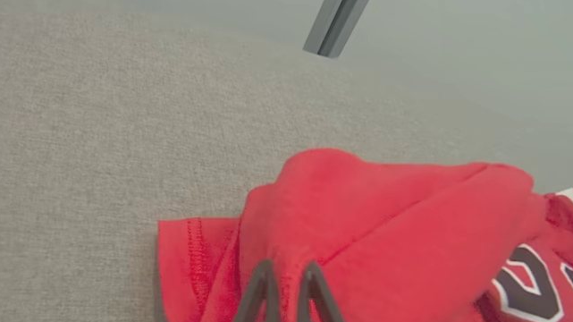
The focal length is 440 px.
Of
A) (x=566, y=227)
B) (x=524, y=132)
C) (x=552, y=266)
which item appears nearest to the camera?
(x=552, y=266)

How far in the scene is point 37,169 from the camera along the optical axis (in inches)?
7.79

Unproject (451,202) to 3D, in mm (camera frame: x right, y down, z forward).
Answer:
(63, 16, 166)

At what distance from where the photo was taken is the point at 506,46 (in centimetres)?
82.7

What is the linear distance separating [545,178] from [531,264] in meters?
0.274

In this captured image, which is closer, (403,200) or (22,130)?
(403,200)

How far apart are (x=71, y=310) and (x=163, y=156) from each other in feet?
0.320

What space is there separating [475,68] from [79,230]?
82.4 cm

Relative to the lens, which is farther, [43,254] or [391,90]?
[391,90]

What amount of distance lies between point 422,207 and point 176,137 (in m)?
0.145

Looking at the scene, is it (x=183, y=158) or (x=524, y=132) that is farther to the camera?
(x=524, y=132)

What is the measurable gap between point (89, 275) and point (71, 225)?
2.5 centimetres

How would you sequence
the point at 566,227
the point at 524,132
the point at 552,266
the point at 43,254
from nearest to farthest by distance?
the point at 43,254
the point at 552,266
the point at 566,227
the point at 524,132

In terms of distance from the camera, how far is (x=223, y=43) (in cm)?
36.8

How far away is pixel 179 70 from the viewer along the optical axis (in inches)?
12.04

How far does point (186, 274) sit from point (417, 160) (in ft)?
0.720

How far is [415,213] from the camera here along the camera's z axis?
156mm

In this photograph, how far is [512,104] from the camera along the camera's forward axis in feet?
3.036

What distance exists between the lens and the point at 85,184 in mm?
201

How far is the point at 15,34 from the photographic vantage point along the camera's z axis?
0.886ft

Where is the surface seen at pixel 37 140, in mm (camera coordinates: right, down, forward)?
(-116, -9, 210)

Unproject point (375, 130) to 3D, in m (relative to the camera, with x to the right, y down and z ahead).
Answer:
(0.069, -0.023, 0.349)

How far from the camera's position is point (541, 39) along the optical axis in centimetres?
83.1
